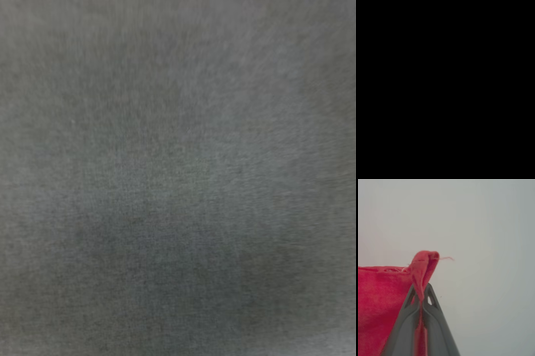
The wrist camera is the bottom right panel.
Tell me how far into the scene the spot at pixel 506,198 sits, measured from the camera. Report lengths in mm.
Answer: 264 millimeters
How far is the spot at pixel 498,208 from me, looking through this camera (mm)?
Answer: 263 millimeters
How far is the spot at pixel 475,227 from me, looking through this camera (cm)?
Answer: 25.7 centimeters
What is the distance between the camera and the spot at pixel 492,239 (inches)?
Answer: 10.4 inches
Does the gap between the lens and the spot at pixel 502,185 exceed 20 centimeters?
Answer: yes
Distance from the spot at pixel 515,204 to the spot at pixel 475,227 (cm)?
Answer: 7.8 centimeters
